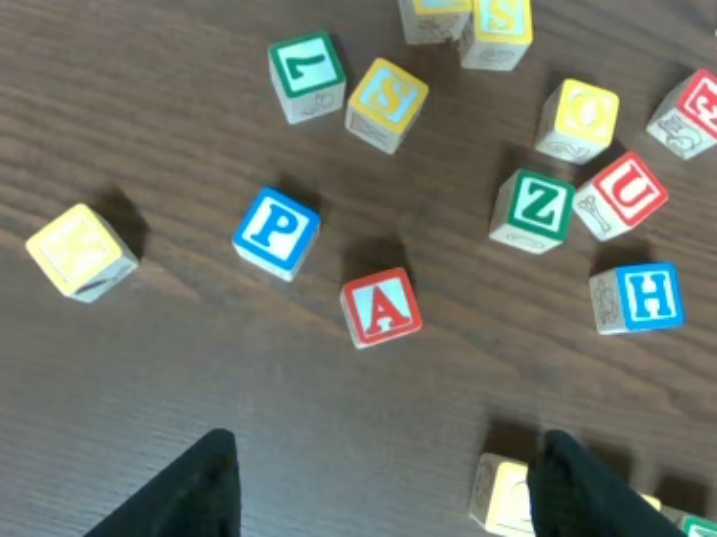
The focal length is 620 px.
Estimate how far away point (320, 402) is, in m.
0.295
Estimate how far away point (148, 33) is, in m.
0.322
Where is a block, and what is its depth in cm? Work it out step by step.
Pixel: (381, 308)
Edges: (347, 318), (414, 296)
Size in the image = √((414 − 347)² + (318 − 296)²) = 71 px
Real size ≈ 3.2 cm
Depth = focal length × real size / size in the image = 620 × 3.2 / 71 = 27.9 cm
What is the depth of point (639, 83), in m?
0.351
